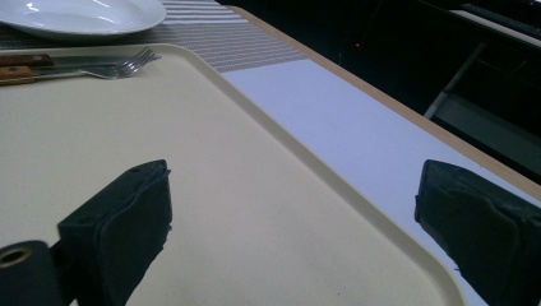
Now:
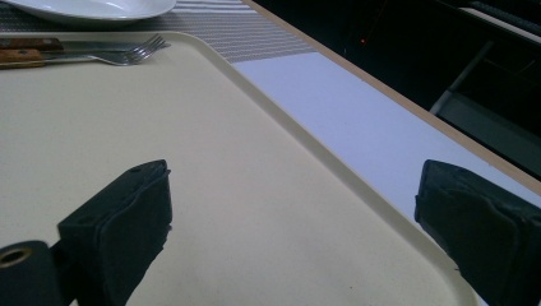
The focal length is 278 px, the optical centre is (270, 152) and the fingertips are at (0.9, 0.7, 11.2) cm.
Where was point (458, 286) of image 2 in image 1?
[446, 289]
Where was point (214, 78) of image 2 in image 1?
[204, 88]
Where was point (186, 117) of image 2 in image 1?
[176, 128]
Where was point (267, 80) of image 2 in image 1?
[257, 89]
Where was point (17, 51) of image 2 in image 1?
[7, 69]
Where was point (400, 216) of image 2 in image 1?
[389, 221]
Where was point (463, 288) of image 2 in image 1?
[451, 292]
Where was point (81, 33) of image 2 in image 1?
[71, 49]
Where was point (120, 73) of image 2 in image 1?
[110, 86]
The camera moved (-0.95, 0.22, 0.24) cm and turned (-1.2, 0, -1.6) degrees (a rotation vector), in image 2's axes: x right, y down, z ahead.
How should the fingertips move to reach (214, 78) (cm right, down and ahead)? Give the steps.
Match in image 1: (204, 88)
Lens distortion: small
Without the rotation = (204, 88) rotated by (1.2, 0, 1.6) degrees = (206, 80)
Parallax in x = 206 - 214 = -8 px, too small to triangulate
Depth ~ 29.6 cm
Right of the camera = (x - centre x) * depth / focal length = (214 - 270) * 29.6 / 278 = -6.0 cm
Down from the camera = (y - centre y) * depth / focal length = (78 - 152) * 29.6 / 278 = -7.9 cm
From the fingertips = (right, down, depth) - fingertips = (-6.0, -7.9, 29.6) - (0.9, 0.7, 11.2) = (-6.9, -8.6, 18.4) cm
Between the fingers? no
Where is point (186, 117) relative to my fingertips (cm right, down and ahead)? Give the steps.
Match in image 1: (176, 128)
Lens distortion: small
Without the rotation = (176, 128) rotated by (1.2, 0, 1.6) degrees = (177, 119)
Parallax in x = 177 - 186 = -9 px, too small to triangulate
Depth ~ 23.7 cm
Right of the camera = (x - centre x) * depth / focal length = (186 - 270) * 23.7 / 278 = -7.2 cm
Down from the camera = (y - centre y) * depth / focal length = (117 - 152) * 23.7 / 278 = -3.0 cm
From the fingertips = (right, down, depth) - fingertips = (-7.2, -3.0, 23.7) - (0.9, 0.7, 11.2) = (-8.1, -3.7, 12.5) cm
Between the fingers? no
